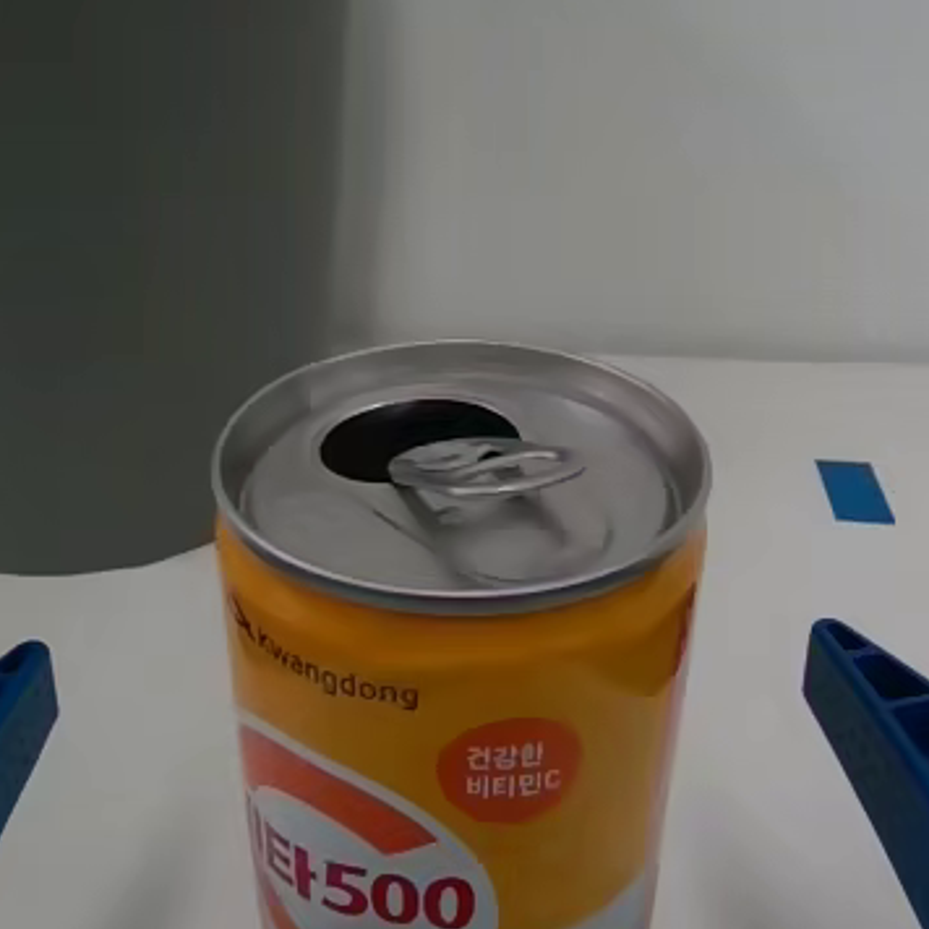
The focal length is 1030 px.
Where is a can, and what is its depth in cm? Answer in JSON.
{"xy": [460, 643], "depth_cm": 8.7}
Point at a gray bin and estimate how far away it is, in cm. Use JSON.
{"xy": [76, 16], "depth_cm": 23.4}
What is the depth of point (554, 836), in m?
0.098
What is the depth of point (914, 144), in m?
0.401
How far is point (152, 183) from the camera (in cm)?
26.0
